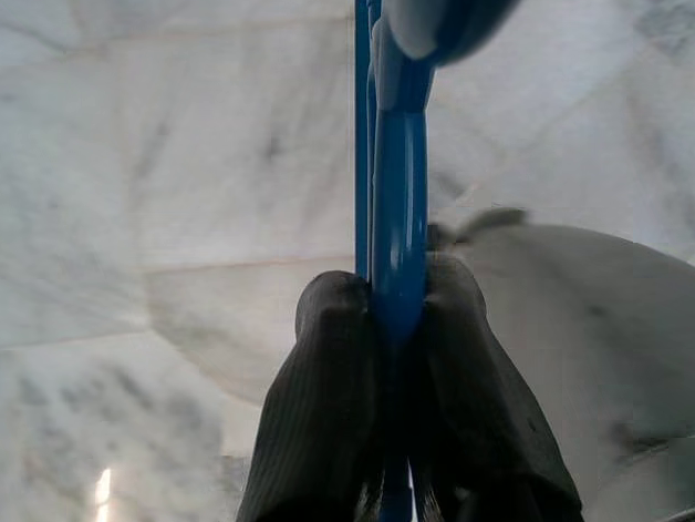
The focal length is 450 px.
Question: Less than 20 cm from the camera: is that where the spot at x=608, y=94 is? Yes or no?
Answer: No.

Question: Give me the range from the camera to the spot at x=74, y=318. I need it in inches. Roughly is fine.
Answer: Approximately 27 in.

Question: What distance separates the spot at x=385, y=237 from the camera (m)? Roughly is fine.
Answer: Approximately 0.07 m.

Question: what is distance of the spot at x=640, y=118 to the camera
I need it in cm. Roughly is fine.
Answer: Approximately 58 cm.

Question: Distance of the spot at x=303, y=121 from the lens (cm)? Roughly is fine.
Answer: Approximately 61 cm.

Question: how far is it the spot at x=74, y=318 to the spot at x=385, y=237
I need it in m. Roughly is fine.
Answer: Approximately 0.73 m.

